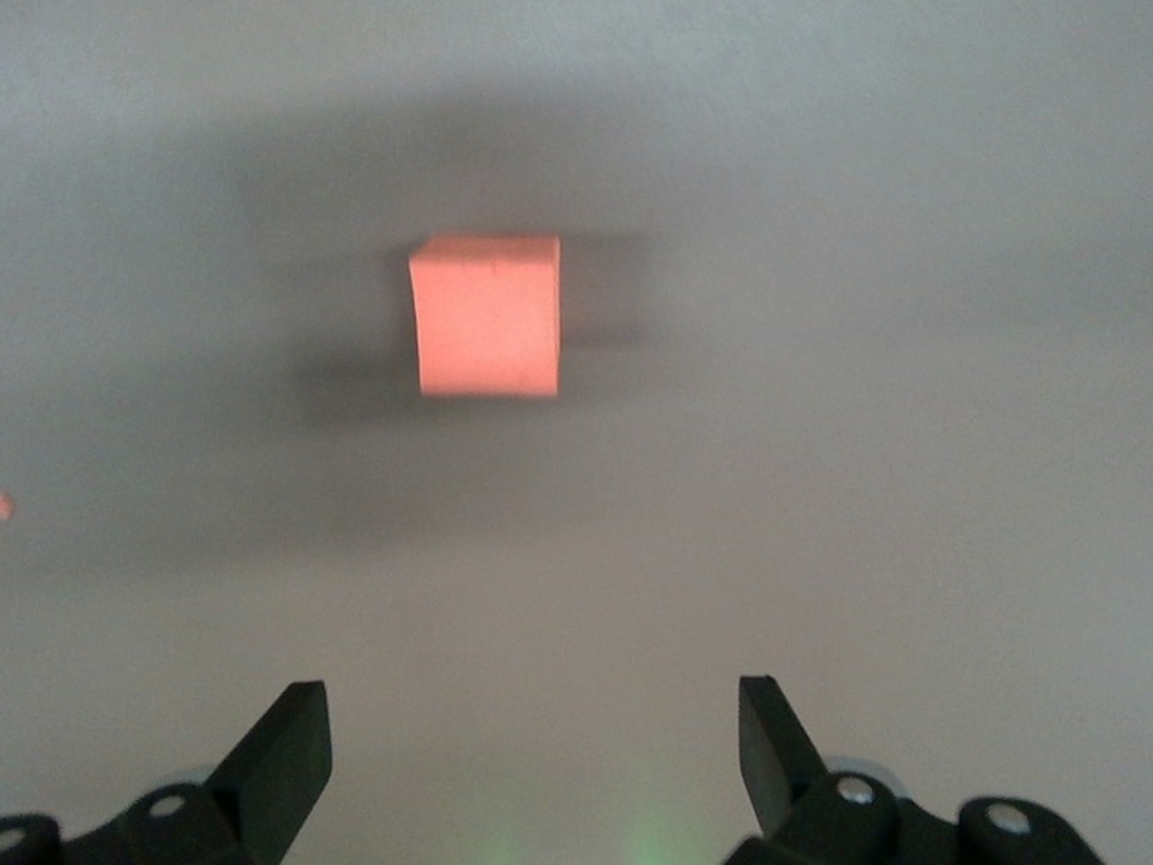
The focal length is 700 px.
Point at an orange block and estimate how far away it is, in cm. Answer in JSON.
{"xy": [485, 314], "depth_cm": 31.3}
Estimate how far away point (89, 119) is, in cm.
31.8
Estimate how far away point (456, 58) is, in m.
0.307
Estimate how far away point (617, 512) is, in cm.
41.8
